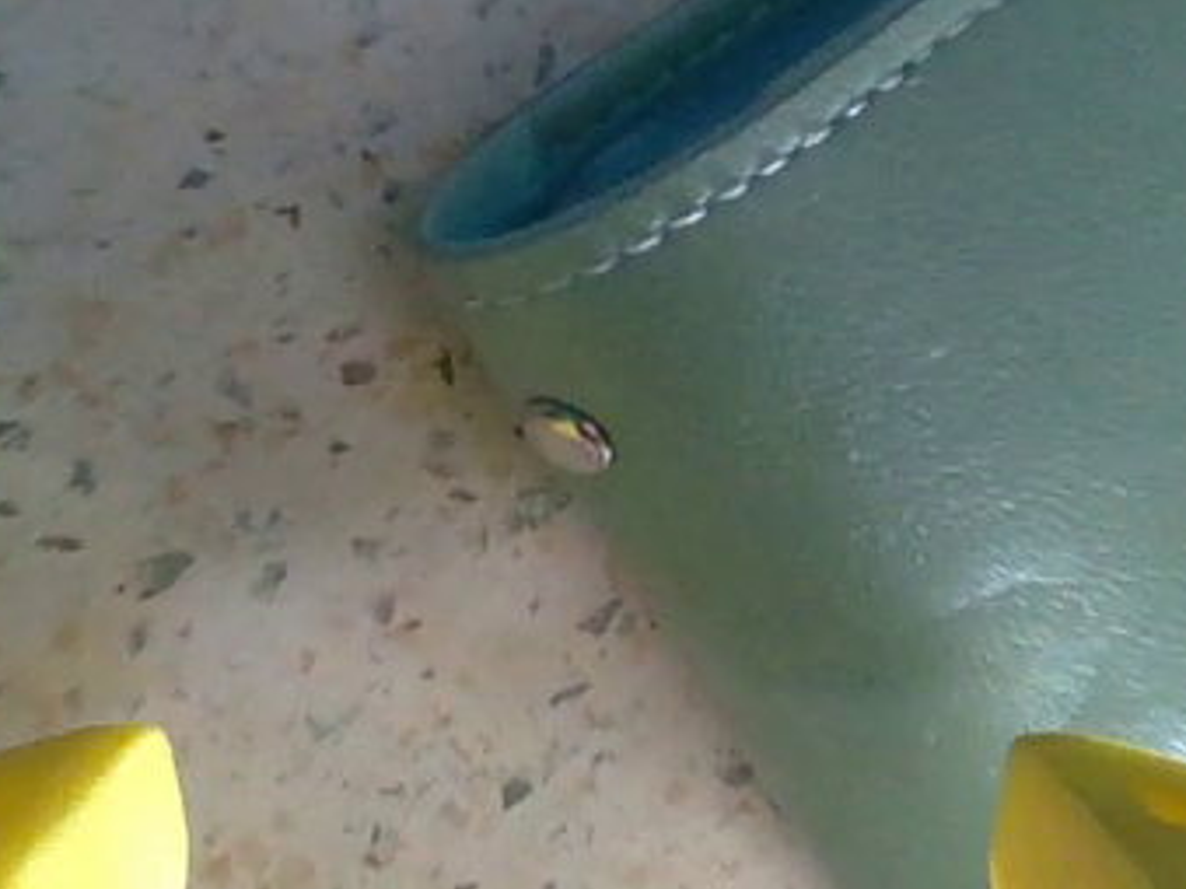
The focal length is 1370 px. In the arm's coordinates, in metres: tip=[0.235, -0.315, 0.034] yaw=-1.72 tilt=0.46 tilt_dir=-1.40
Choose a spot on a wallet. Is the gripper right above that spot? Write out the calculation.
Wallet: pixel (1023, 407)
Spot straight below the gripper: (471, 633)
Error right in the image ~ 0.034 m
Error up in the image ~ 0.023 m
Image right, in the arm's axes = (cos(yaw), sin(yaw)) = (cos(-1.72), sin(-1.72)) = (-0.149, -0.989)
Image up, in the arm's axes = (-sin(yaw), cos(yaw)) = (0.989, -0.149)
Move = error right * image right + error up * image up = 0.034 * (-0.149, -0.989) + 0.023 * (0.989, -0.149) = (0.018, -0.037) m
Target = tip + move = (0.235, -0.315) + (0.018, -0.037) = (0.253, -0.352) m
Distance to move = sqrt(0.018**2 + (-0.037)**2) = 0.041 m
Lined up (within 0.02 m)? 0.041 >= 0.02, so no
